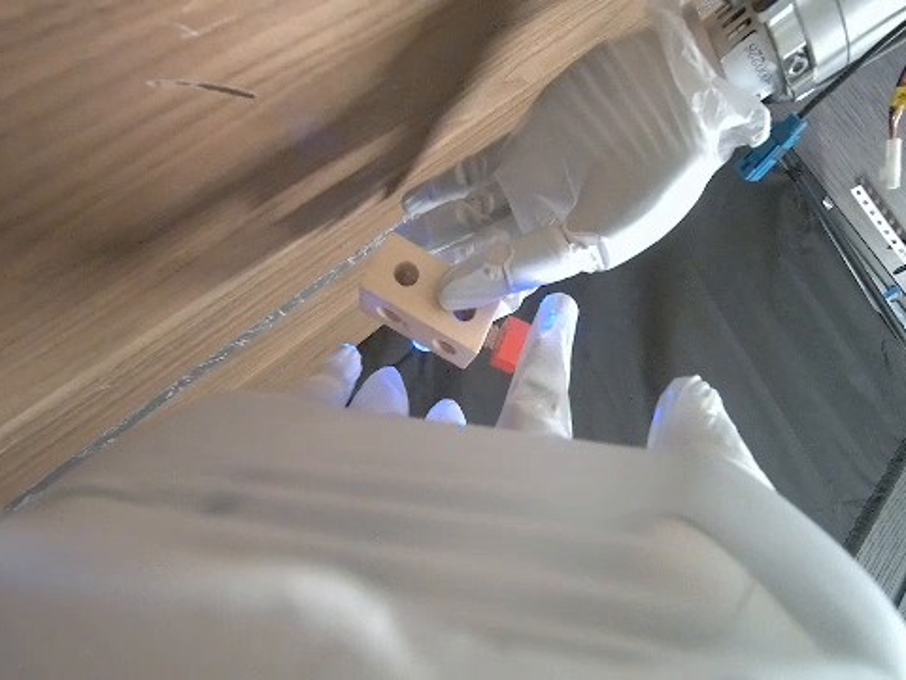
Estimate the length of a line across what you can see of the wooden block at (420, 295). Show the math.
Physical span ≈ 5.8 cm
Opposite edges: (369, 266), (485, 334)
Apparent span = √((485 − 369)² + (334 − 266)²) = 134 px
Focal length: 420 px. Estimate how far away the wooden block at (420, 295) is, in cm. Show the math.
Depth = focal length × physical span ÷ apparent span = 420 × 5.8 ÷ 134 = 18.2 cm
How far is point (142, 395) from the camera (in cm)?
27.1
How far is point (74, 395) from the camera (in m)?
0.221
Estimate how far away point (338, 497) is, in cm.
6.2
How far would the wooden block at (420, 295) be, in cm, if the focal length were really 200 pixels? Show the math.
Depth = focal length × physical span ÷ apparent span = 200 × 5.8 ÷ 134 = 8.7 cm
